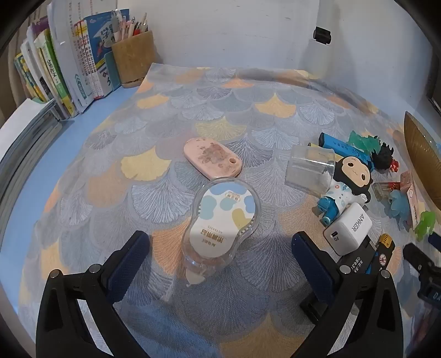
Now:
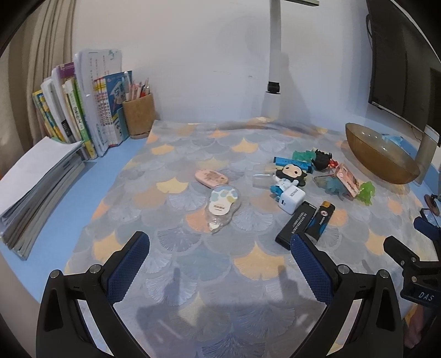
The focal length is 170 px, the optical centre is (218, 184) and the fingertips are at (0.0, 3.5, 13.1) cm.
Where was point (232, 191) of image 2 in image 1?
[246, 197]
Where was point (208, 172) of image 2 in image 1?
[208, 145]
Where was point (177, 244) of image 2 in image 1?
[130, 293]
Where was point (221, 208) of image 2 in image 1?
[216, 239]
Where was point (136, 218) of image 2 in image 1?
[83, 222]
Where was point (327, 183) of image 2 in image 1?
[392, 201]
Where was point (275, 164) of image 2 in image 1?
[324, 148]
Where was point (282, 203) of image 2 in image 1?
[334, 235]
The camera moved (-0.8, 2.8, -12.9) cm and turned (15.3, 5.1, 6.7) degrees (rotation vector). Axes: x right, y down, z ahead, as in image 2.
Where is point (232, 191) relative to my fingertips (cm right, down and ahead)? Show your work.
In image 1: (246, 197)
Lens distortion: small
Corrected for the turn = (246, 197) rotated by (-15.3, -5.1, -6.7) degrees = (236, 242)
Disparity in y = 242 - 191 = 51 px
Pixels from centre = 242 - 184 = 58 px
Depth = (focal length * move down - pixels from centre * move ahead) / disparity = (170 * 2.8 - 58 * (-12.9)) / 51 = (476 - (-748.2)) / 51 = 1224.2 / 51 = 24.0 cm
Right of the camera = (x - centre x) * depth / focal length = (232 - 218) * 24.0 / 170 = 2.0 cm
Down from the camera = (y - centre y) * depth / focal length = (191 - 184) * 24.0 / 170 = 1.0 cm
From the fingertips = (right, down, depth) - fingertips = (2.0, 1.0, 24.0) - (0.0, 3.5, 13.1) = (2.0, -2.5, 10.9) cm
Between the fingers? no
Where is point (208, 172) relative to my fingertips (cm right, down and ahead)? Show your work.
In image 1: (208, 145)
Lens distortion: small
Corrected for the turn = (208, 145) rotated by (-15.3, -5.1, -6.7) degrees = (191, 193)
Disparity in y = 193 - 172 = 21 px
Pixels from centre = 193 - 184 = 9 px
Depth = (focal length * move down - pixels from centre * move ahead) / disparity = (170 * 2.8 - 9 * (-12.9)) / 21 = (476 - (-116.1)) / 21 = 592.1 / 21 = 28.2 cm
Right of the camera = (x - centre x) * depth / focal length = (208 - 218) * 28.2 / 170 = -1.7 cm
Down from the camera = (y - centre y) * depth / focal length = (172 - 184) * 28.2 / 170 = -2.0 cm
From the fingertips = (right, down, depth) - fingertips = (-1.7, -2.0, 28.2) - (0.0, 3.5, 13.1) = (-1.7, -5.5, 15.1) cm
Between the fingers? no
